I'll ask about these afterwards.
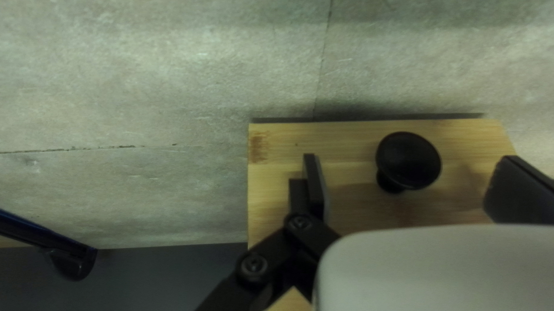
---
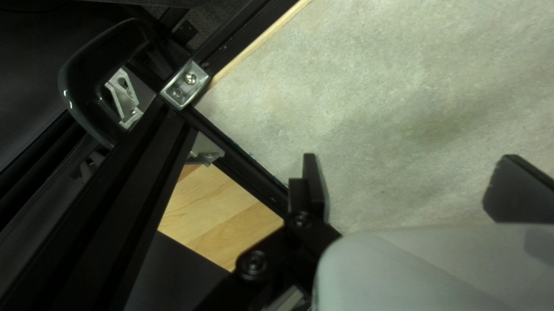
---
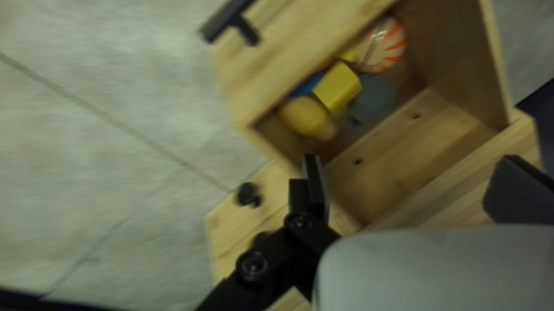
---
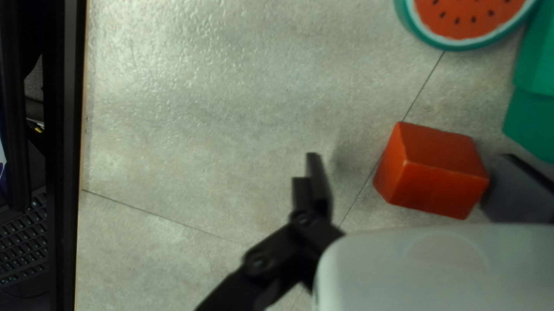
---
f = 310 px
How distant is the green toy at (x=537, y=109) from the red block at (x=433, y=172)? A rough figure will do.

around 48 mm

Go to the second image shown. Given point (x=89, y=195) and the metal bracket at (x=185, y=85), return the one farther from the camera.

the metal bracket at (x=185, y=85)

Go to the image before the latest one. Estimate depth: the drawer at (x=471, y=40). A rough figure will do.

around 203 mm

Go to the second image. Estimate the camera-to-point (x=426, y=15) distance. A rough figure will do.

around 205 mm

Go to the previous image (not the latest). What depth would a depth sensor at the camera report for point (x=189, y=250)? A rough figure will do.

around 464 mm

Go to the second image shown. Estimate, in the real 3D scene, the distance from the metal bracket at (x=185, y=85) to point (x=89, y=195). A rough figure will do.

around 111 mm

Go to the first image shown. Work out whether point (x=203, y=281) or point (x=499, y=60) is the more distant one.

point (x=203, y=281)

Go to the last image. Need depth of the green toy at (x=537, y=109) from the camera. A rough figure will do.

around 130 mm

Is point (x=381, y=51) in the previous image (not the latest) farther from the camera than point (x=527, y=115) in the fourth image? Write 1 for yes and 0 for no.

1

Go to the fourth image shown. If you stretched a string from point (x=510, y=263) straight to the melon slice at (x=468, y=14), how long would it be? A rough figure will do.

around 95 mm

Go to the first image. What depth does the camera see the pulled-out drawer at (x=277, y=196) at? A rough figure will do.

around 163 mm

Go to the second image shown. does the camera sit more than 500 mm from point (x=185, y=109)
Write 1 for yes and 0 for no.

0

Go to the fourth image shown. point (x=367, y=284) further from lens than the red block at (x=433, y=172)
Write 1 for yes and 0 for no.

0

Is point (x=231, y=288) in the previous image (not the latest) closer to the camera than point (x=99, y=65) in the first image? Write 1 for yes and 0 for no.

1

